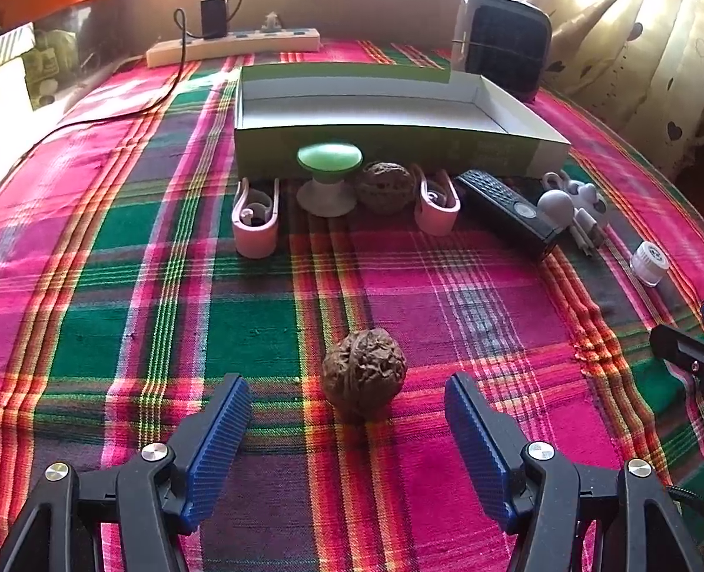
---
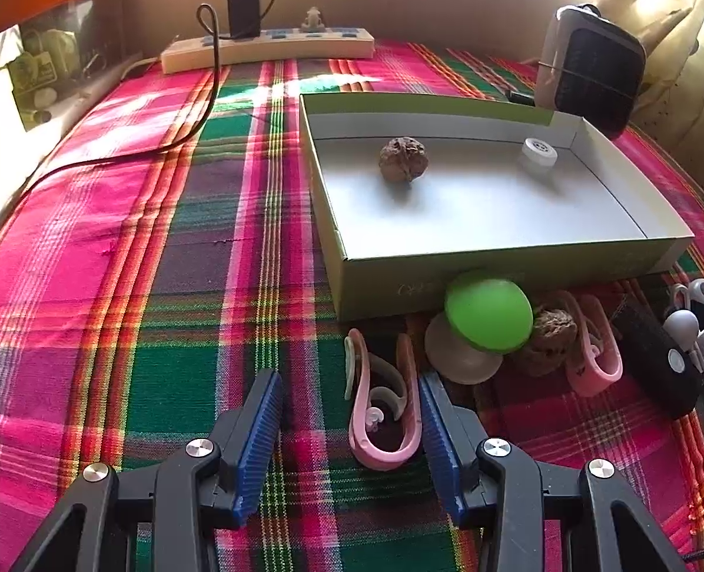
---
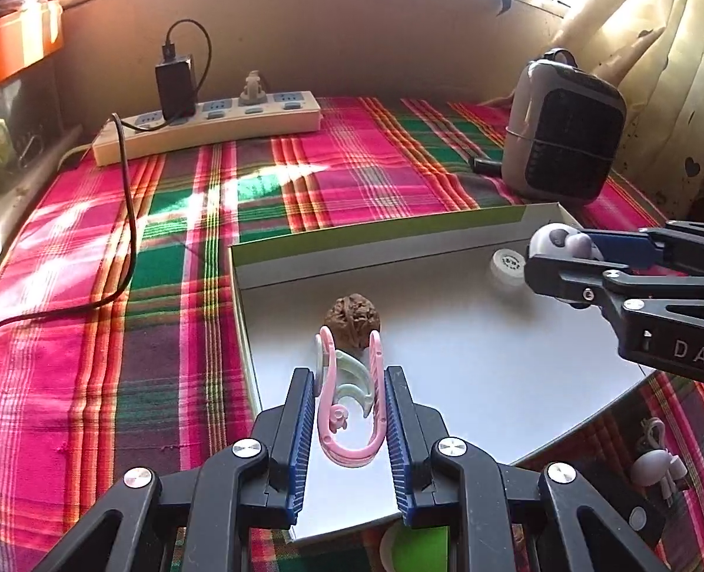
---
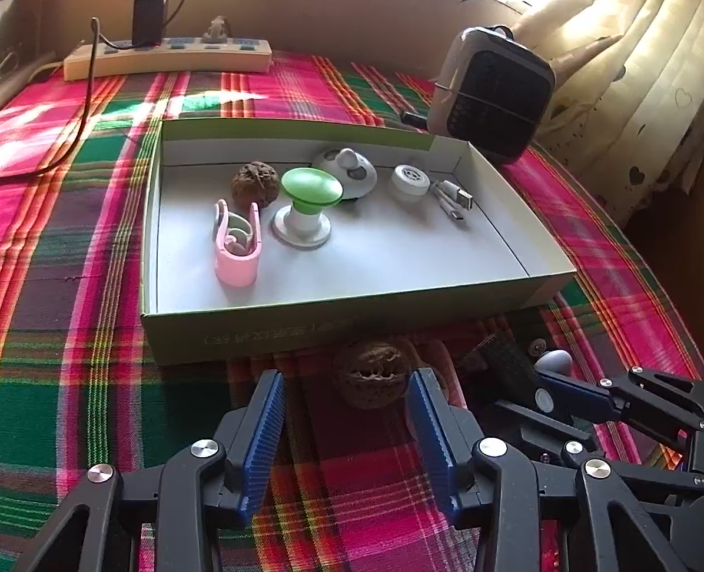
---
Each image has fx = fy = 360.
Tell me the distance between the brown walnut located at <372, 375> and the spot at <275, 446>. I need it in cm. about 4.8 centimeters
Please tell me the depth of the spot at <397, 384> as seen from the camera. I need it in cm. about 13.6 centimeters
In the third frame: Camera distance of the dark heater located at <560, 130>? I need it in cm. about 25.3 centimeters
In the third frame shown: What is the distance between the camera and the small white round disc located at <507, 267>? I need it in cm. about 21.3 centimeters
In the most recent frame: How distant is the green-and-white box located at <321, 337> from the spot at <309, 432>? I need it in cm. about 4.0 centimeters
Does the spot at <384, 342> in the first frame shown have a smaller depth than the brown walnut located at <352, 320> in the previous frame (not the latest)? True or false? true
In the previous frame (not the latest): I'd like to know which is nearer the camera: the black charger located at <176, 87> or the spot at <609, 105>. the spot at <609, 105>
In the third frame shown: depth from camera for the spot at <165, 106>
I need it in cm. about 31.2 centimeters
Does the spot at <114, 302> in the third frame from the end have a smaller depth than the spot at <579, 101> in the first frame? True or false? true
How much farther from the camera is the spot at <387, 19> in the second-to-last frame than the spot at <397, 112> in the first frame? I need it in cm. 12.9 centimeters
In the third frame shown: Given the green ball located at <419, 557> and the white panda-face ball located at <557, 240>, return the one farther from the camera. the white panda-face ball
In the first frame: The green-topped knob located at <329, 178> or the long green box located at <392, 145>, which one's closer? the green-topped knob
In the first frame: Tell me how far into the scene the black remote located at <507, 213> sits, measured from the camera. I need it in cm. about 17.6 centimeters
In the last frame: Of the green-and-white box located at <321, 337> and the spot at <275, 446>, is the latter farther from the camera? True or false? false
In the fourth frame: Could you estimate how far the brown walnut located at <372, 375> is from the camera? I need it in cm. about 13.2 centimeters
